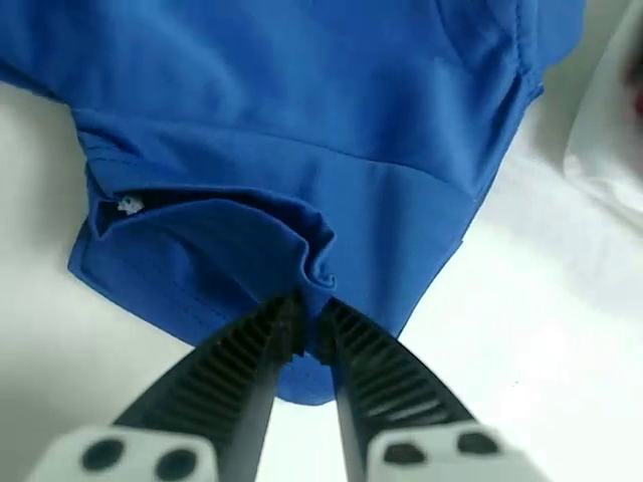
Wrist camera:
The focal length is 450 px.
the surface at x=472, y=310 distance from viewpoint:
18.9 cm.
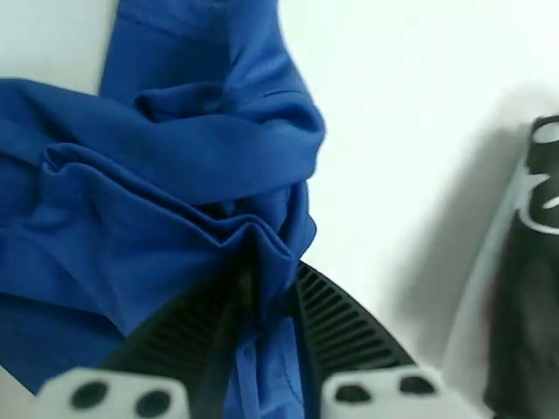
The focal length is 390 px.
the surface at x=498, y=113 distance from viewpoint:
18.9 cm.
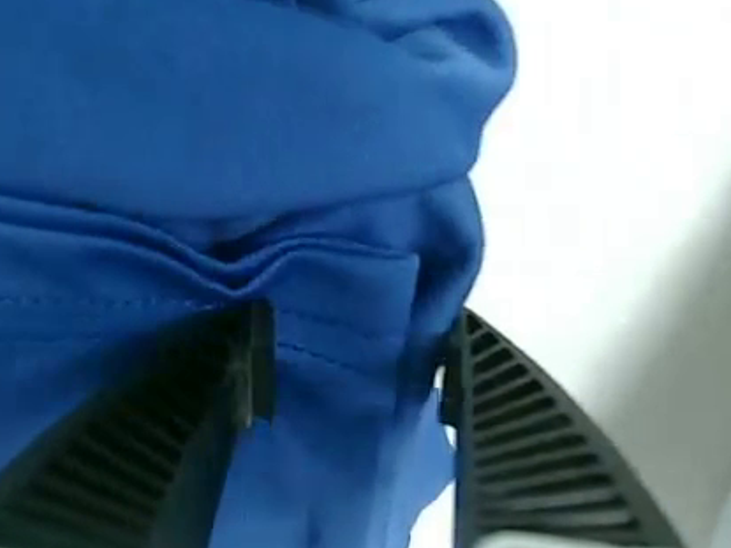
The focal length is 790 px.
the surface at x=236, y=240 distance from viewpoint:
13.1 cm.
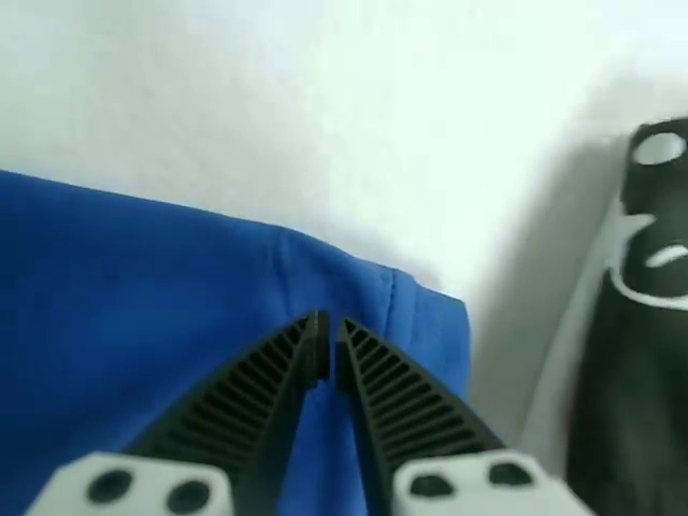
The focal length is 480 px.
the surface at x=306, y=219 distance from viewpoint:
15.4 cm.
